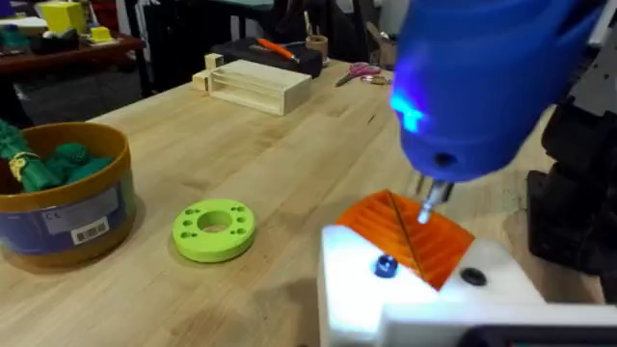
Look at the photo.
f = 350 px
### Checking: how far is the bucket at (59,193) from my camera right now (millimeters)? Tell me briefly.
294 mm.

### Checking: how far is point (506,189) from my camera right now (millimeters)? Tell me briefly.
513 mm.

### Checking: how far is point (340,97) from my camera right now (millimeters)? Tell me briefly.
778 mm.

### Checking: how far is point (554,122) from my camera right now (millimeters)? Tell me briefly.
376 mm.

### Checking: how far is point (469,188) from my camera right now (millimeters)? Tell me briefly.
509 mm.

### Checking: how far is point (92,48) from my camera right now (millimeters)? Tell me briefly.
1328 mm.

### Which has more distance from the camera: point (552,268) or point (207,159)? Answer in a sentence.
Point (207,159) is farther.

